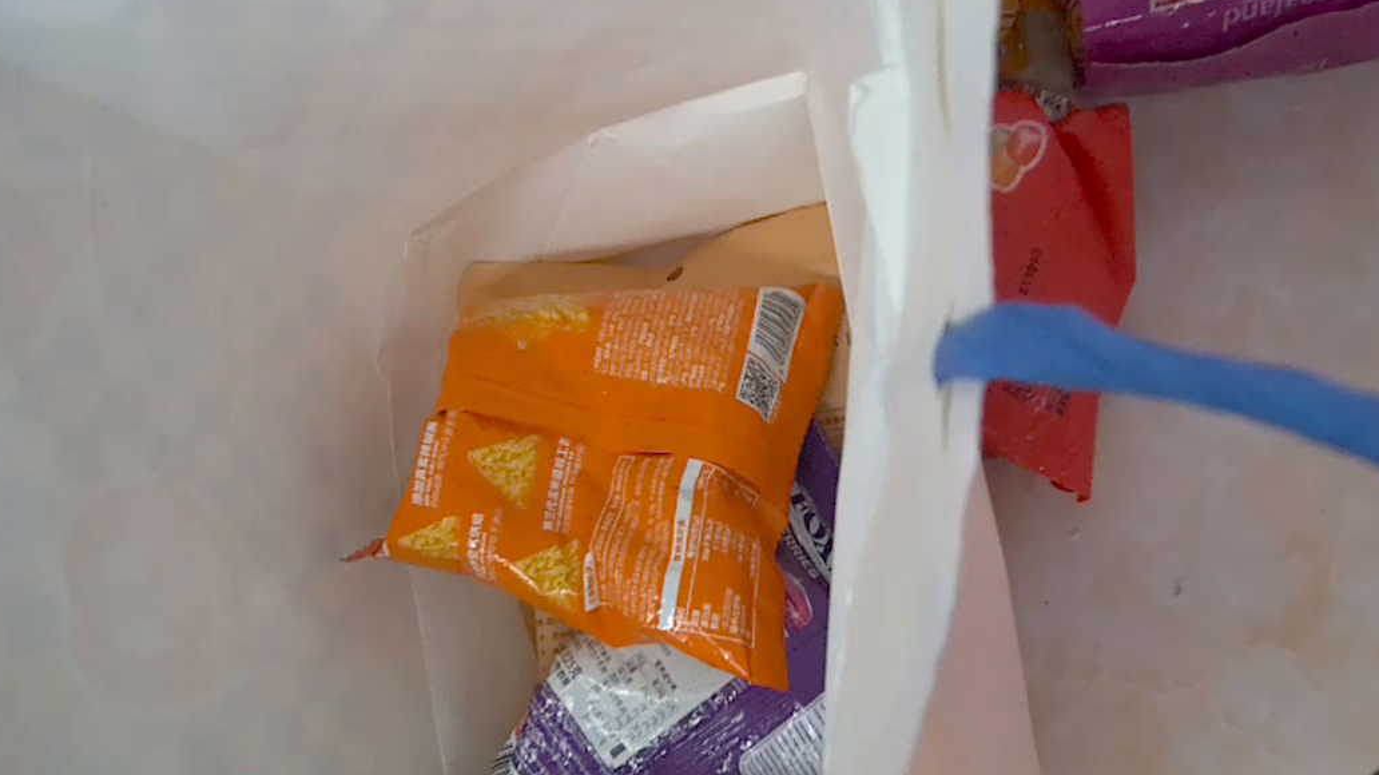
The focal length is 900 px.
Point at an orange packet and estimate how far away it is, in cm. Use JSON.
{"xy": [605, 464], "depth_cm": 26.8}
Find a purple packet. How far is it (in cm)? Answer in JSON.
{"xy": [659, 770], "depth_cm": 27.3}
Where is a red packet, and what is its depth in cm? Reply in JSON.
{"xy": [1060, 152], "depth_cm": 31.0}
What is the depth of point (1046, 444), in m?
0.30
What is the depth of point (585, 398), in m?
0.27
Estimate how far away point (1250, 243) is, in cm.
33.2
